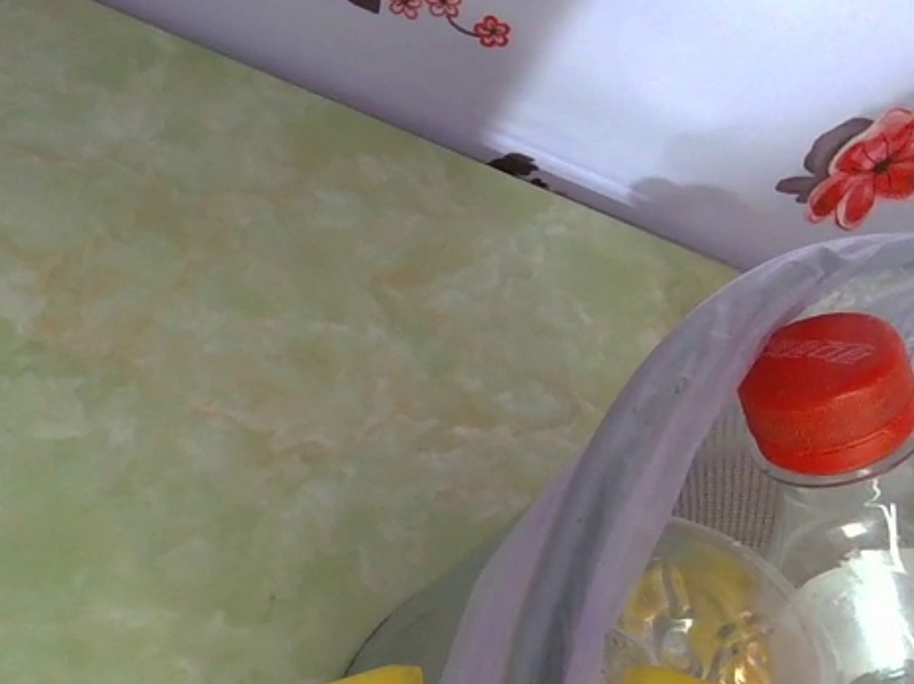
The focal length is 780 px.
Is the red cap near (x=830, y=394) narrow enough relative to a 1.9 centimetres gripper opening? no
Is it left or right that the red cap near (x=830, y=394) needs to move in order to be horizontally centred in the image? left
